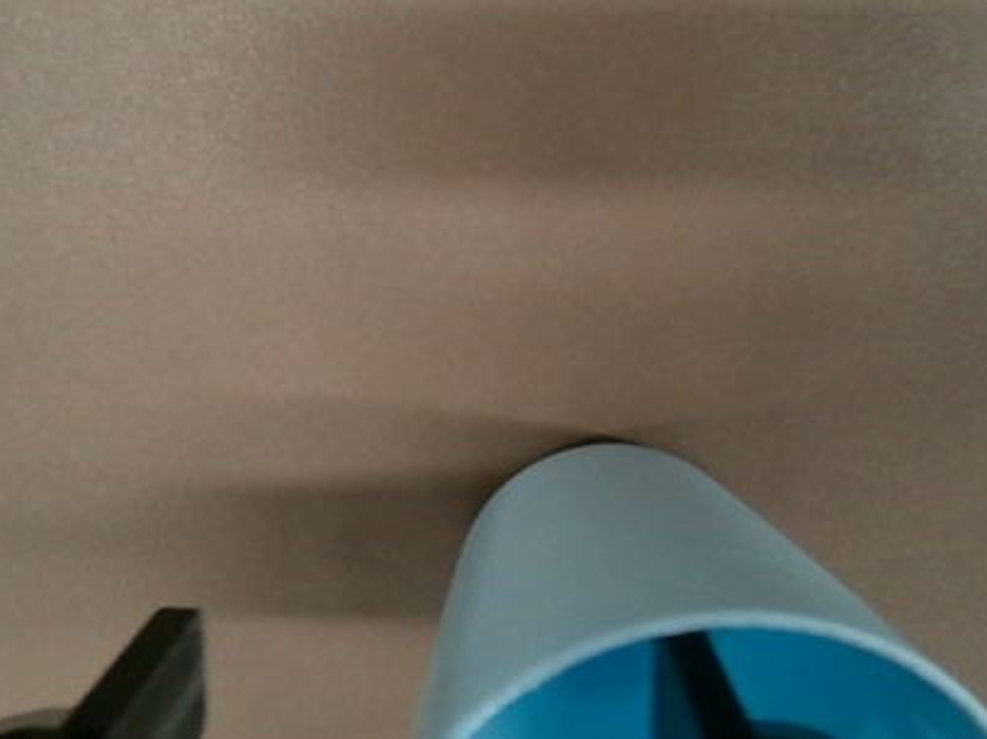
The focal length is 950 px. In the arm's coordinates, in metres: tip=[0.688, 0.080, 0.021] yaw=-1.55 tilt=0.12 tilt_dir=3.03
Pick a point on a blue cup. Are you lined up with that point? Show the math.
Blue cup: at (650, 553)
Spot straight below the gripper: (427, 672)
Gap right in the picture ≈ 0.033 m
Gap up in the picture ≈ 0.038 m
Picture right, in the arm's axes = (cos(yaw), sin(yaw)) = (cos(-1.55), sin(-1.55)) = (0.021, -1.000)
Picture up, in the arm's axes = (-sin(yaw), cos(yaw)) = (1.000, 0.021)
Move = gap right × picture right + gap up × picture up = 0.033 × (0.021, -1.000) + 0.038 × (1.000, 0.021) = (0.039, -0.032) m
New position = tip + move = (0.688, 0.080) + (0.039, -0.032) = (0.727, 0.048) m
Distance to move = √(0.039² + (-0.032)²) = 0.050 m
Lined up (within 0.02 m)? 0.050 ≥ 0.02, so no
